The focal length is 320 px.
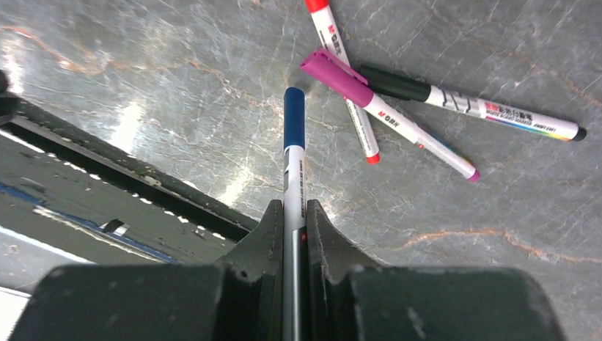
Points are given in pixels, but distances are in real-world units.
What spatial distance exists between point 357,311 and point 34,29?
0.24 meters

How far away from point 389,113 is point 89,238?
0.28 m

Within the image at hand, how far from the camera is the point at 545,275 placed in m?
0.28

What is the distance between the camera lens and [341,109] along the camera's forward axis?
19.8cm

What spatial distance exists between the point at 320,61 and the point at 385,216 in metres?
0.14

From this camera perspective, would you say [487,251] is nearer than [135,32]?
No

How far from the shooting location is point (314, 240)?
89 millimetres

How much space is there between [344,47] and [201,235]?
197 millimetres

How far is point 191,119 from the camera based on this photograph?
0.688ft

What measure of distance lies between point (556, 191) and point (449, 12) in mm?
157

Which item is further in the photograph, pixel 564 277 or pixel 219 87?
pixel 564 277

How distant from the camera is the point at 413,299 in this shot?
31 mm

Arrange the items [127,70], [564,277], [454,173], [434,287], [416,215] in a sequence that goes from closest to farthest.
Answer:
1. [434,287]
2. [127,70]
3. [454,173]
4. [416,215]
5. [564,277]

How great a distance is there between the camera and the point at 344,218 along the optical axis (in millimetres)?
254

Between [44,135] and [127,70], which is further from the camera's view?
[44,135]

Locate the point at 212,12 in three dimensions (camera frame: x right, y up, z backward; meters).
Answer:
(-0.048, 0.085, -0.169)

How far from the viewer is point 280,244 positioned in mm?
87

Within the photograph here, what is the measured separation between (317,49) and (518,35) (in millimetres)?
105

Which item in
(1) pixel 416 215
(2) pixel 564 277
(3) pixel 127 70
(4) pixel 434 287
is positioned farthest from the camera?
(2) pixel 564 277

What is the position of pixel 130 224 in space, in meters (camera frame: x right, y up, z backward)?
(-0.150, -0.047, -0.277)

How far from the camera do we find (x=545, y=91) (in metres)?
0.18

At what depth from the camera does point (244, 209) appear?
0.26 meters

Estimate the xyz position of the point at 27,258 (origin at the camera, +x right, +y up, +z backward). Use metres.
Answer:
(-0.276, -0.089, -0.316)
